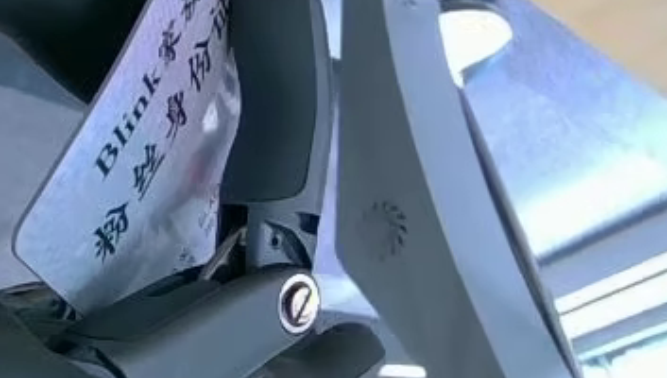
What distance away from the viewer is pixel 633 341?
3684 mm

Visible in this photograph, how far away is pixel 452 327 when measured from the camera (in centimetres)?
117.6

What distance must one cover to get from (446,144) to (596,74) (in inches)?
38.47

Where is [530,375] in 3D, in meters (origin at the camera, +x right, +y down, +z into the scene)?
(0.264, 0.252, 1.173)

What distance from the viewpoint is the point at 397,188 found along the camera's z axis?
1270 mm

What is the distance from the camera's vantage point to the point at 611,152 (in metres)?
2.666

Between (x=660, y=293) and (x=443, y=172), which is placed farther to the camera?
(x=660, y=293)

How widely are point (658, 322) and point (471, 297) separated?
2756mm

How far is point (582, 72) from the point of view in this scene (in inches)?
84.19

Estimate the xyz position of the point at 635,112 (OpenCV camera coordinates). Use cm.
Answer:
(86.0, -22.6, 245.0)

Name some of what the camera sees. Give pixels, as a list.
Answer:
- ID card [167, 135]

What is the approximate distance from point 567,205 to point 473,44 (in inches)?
51.00

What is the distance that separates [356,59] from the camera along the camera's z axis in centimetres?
136.9

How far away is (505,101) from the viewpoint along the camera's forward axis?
7.075ft

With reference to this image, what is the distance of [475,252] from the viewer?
125.4 centimetres

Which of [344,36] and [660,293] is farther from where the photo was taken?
[660,293]

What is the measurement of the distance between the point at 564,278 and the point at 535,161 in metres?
1.028
